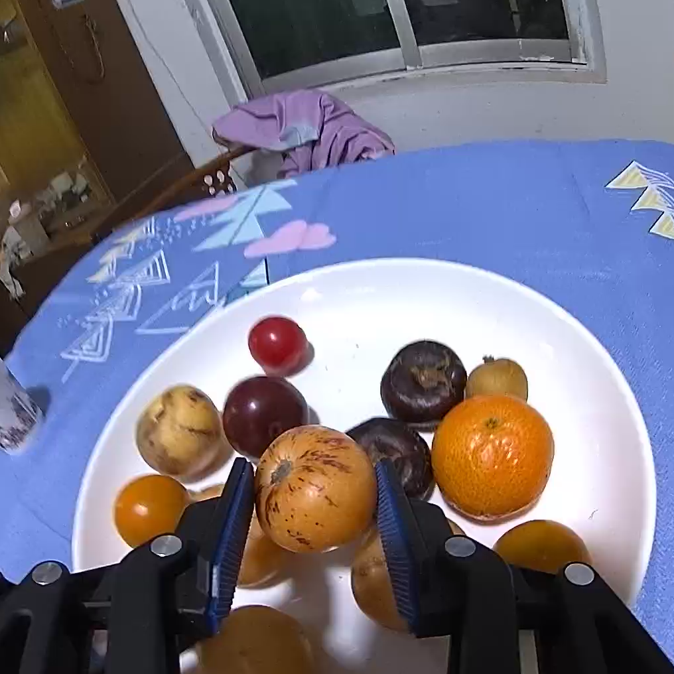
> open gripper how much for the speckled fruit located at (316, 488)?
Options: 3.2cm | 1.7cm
3.2cm
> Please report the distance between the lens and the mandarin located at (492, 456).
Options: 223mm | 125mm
125mm
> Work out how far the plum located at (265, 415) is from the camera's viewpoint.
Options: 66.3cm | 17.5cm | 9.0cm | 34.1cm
17.5cm
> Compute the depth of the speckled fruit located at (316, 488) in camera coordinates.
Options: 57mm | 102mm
102mm
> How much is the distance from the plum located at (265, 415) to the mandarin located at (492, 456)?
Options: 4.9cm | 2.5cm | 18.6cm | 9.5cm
9.5cm
